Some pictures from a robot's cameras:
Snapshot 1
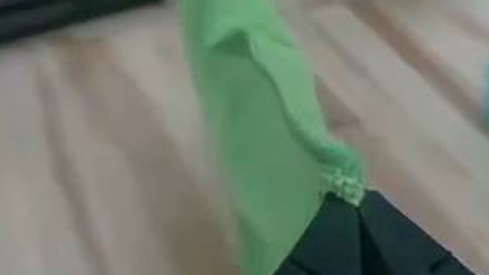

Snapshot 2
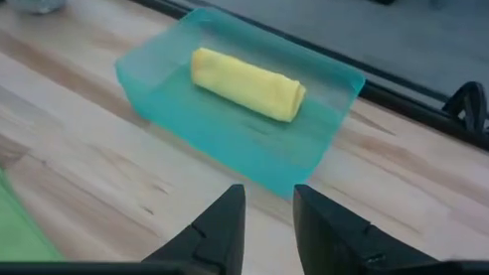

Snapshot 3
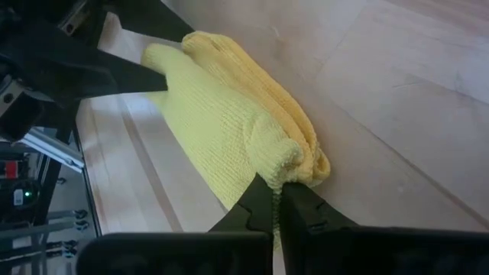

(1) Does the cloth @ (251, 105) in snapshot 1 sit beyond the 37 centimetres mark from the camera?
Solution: No.
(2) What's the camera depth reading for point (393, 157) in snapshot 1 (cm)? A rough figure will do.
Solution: 47 centimetres.
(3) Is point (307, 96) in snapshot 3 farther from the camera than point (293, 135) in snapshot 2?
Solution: No.
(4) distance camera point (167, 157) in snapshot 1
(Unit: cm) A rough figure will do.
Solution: 49 centimetres.
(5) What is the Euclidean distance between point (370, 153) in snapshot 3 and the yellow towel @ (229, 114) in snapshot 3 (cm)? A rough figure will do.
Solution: 6 centimetres.
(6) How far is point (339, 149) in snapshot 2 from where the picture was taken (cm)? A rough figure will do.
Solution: 41 centimetres.
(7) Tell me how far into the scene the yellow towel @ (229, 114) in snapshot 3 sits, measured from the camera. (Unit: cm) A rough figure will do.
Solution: 12 centimetres.
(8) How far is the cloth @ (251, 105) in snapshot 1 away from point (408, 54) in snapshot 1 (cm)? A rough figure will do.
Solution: 46 centimetres.
